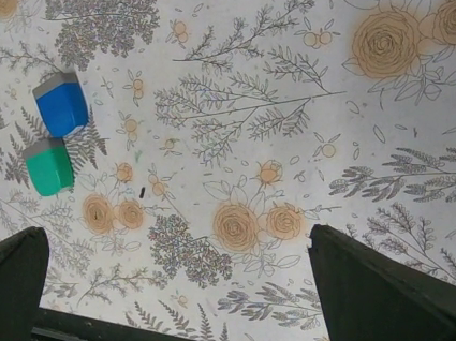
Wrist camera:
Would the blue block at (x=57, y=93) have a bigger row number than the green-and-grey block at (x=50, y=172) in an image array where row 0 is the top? No
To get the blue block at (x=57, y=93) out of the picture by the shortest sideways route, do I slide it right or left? Left
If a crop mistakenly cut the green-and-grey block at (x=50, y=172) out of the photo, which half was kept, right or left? Right
